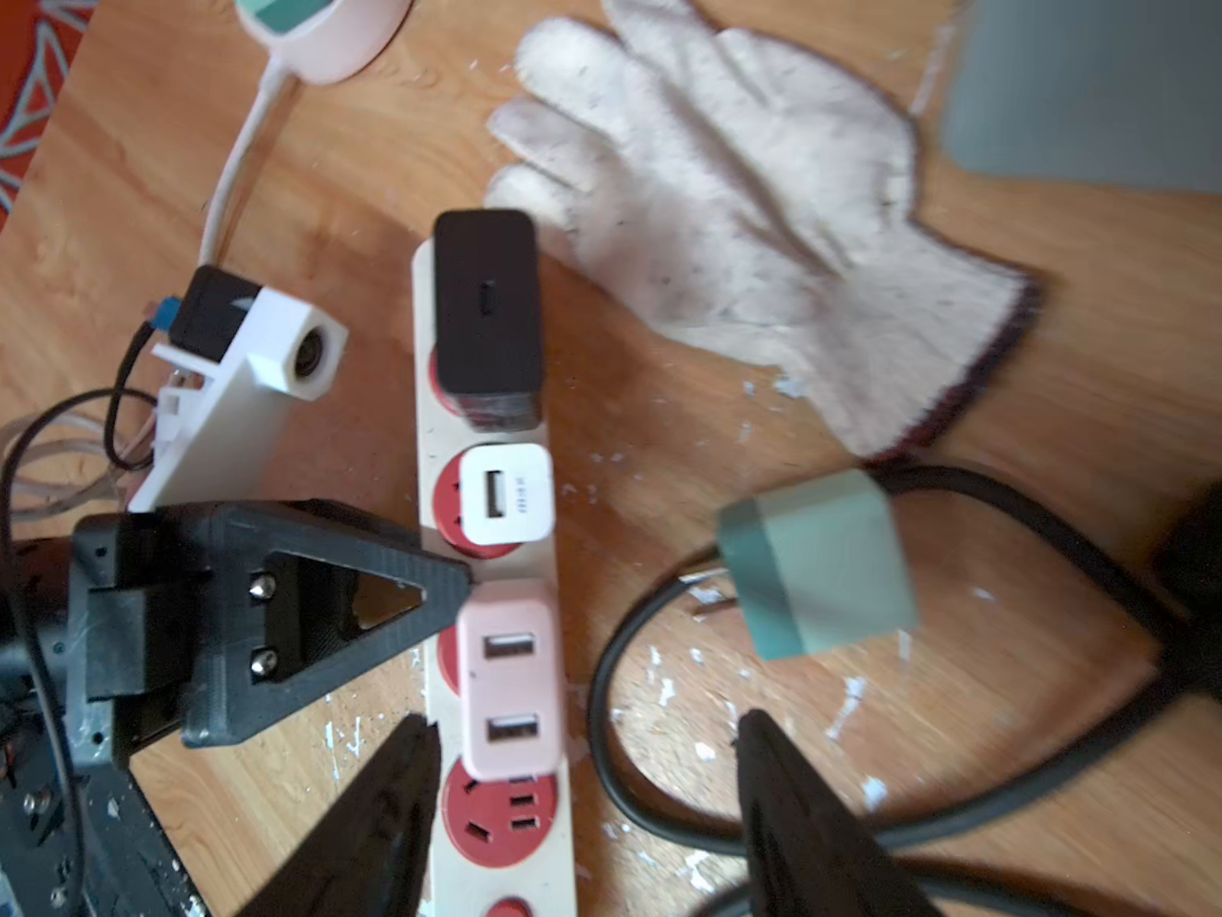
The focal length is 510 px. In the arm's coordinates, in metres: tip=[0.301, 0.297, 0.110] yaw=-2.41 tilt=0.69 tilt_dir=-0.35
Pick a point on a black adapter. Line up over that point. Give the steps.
Black adapter: pixel (489, 309)
Going straight down, the gripper lands at: (684, 636)
Offset right in the picture ≈ -0.034 m
Offset up in the picture ≈ 0.088 m
Picture right, in the arm's axes = (cos(yaw), sin(yaw)) = (cos(-2.41), sin(-2.41)) = (-0.744, -0.668)
Picture up, in the arm's axes = (-sin(yaw), cos(yaw)) = (0.668, -0.744)
Move = offset right · picture right + offset up · picture up = -0.034 · (-0.744, -0.668) + 0.088 · (0.668, -0.744) = (0.084, -0.043) m
Target = tip + move = (0.301, 0.297) + (0.084, -0.043) = (0.385, 0.254) m
Length of the move = √(0.084² + (-0.043)²) = 0.094 m
Lined up already (within 0.02 m)? 0.094 ≥ 0.02, so no
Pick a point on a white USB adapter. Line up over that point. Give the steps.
White USB adapter: pixel (505, 491)
Going straight down, the gripper lands at: (684, 636)
Offset right in the picture ≈ -0.036 m
Offset up in the picture ≈ 0.045 m
Picture right, in the arm's axes = (cos(yaw), sin(yaw)) = (cos(-2.41), sin(-2.41)) = (-0.744, -0.668)
Picture up, in the arm's axes = (-sin(yaw), cos(yaw)) = (0.668, -0.744)
Move = offset right · picture right + offset up · picture up = -0.036 · (-0.744, -0.668) + 0.045 · (0.668, -0.744) = (0.057, -0.009) m
Target = tip + move = (0.301, 0.297) + (0.057, -0.009) = (0.358, 0.288) m
Length of the move = √(0.057² + (-0.009)²) = 0.058 m
Lined up already (within 0.02 m)? 0.058 ≥ 0.02, so no
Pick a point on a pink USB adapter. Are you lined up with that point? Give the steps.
Pink USB adapter: pixel (510, 676)
Going straight down, the gripper lands at: (684, 636)
Offset right in the picture ≈ -0.030 m
Offset up in the picture ≈ 0.001 m
Picture right, in the arm's axes = (cos(yaw), sin(yaw)) = (cos(-2.41), sin(-2.41)) = (-0.744, -0.668)
Picture up, in the arm's axes = (-sin(yaw), cos(yaw)) = (0.668, -0.744)
Move = offset right · picture right + offset up · picture up = -0.030 · (-0.744, -0.668) + 0.001 · (0.668, -0.744) = (0.023, 0.019) m
Target = tip + move = (0.301, 0.297) + (0.023, 0.019) = (0.324, 0.316) m
Length of the move = √(0.023² + 0.019²) = 0.030 m
Lined up (within 0.02 m)? 0.030 ≥ 0.02, so no
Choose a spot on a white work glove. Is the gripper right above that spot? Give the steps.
White work glove: pixel (722, 199)
Going straight down, the gripper lands at: (684, 636)
Offset right in the picture ≈ 0.019 m
Offset up in the picture ≈ 0.138 m
Picture right, in the arm's axes = (cos(yaw), sin(yaw)) = (cos(-2.41), sin(-2.41)) = (-0.744, -0.668)
Picture up, in the arm's axes = (-sin(yaw), cos(yaw)) = (0.668, -0.744)
Move = offset right · picture right + offset up · picture up = 0.019 · (-0.744, -0.668) + 0.138 · (0.668, -0.744) = (0.078, -0.115) m
Target = tip + move = (0.301, 0.297) + (0.078, -0.115) = (0.379, 0.182) m
Length of the move = √(0.078² + (-0.115)²) = 0.139 m
Lined up (within 0.02 m)? 0.139 ≥ 0.02, so no
